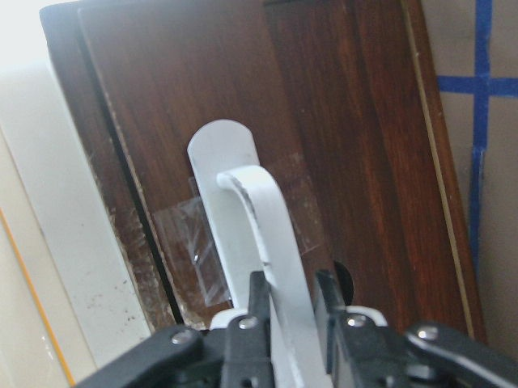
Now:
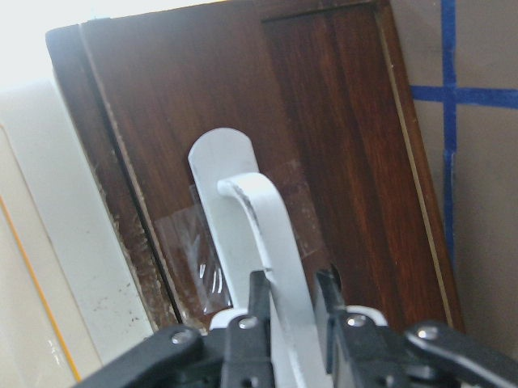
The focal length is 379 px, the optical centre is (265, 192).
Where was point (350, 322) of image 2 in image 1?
on the gripper
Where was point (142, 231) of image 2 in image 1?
[139, 225]
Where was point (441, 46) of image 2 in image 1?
[474, 31]
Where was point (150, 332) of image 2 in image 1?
[148, 333]
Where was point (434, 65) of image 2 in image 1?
[464, 52]
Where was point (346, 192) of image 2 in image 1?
[363, 190]
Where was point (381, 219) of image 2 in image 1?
[400, 220]
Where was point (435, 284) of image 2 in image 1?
[456, 291]
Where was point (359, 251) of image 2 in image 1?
[375, 254]
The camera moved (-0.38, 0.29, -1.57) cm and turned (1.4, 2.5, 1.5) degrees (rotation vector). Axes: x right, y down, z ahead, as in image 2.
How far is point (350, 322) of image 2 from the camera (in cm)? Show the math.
Match in image 1: it moves with the camera, so can't triangulate
Depth ≈ 10.9 cm
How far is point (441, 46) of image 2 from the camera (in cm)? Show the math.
Match in image 1: (474, 31)
Lens distortion: small
Without the rotation = (474, 31) rotated by (-1.4, -2.5, -1.5) degrees = (447, 40)
Shift in x = 447 − 441 = 6 px, too small to triangulate
Depth ≈ 22.4 cm
